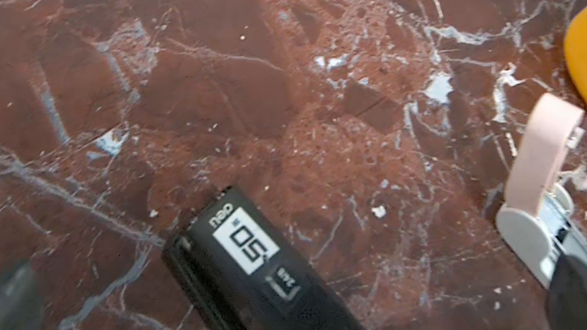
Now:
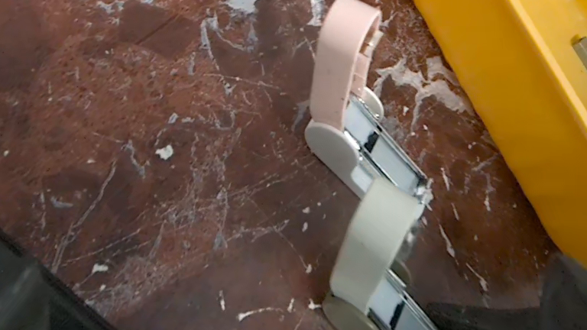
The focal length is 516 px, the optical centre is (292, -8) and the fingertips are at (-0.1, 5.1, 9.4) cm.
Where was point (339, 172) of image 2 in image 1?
[528, 260]
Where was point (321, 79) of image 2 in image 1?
[522, 165]
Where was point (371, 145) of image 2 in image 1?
[562, 239]
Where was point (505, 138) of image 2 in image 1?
out of view
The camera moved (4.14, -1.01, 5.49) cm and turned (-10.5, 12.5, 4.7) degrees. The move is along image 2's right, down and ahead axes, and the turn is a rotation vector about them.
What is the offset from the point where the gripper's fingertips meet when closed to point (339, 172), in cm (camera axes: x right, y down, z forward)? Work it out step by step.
In image 1: (528, 260)
Lens distortion: small
With the camera's turn undone = (528, 260) rotated by (10.5, -12.5, -4.7) degrees = (406, 122)
Disparity in x = 406 - 339 = 67 px
Pixels from centre = 406 - 292 = 114 px
Depth = (focal length * move right - pixels from centre * move ahead) / disparity = (516 * 4.14 - 114 * 5.49) / 67 = (2136.24 - 625.86) / 67 = 1510.38 / 67 = 22.5 cm
Right of the camera ~ 2.0 cm
Down from the camera ~ 7.3 cm
From the fingertips = (right, down, depth) - fingertips = (2.0, 7.3, 22.5) - (-0.1, 5.1, 9.4) = (2.1, 2.2, 13.1) cm
Between the fingers? no
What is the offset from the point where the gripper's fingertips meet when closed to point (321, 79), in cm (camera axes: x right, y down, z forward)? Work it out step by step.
In image 1: (522, 165)
Lens distortion: small
With the camera's turn undone = (522, 165) rotated by (10.5, -12.5, -4.7) degrees = (399, 44)
Disparity in x = 399 - 321 = 78 px
Pixels from centre = 399 - 292 = 107 px
Depth = (focal length * move right - pixels from centre * move ahead) / disparity = (516 * 4.14 - 107 * 5.49) / 78 = (2136.24 - 587.43) / 78 = 1548.81 / 78 = 19.9 cm
Right of the camera ~ 1.1 cm
Down from the camera ~ 3.1 cm
From the fingertips = (right, down, depth) - fingertips = (1.1, 3.1, 19.9) - (-0.1, 5.1, 9.4) = (1.2, -2.0, 10.5) cm
Between the fingers? no
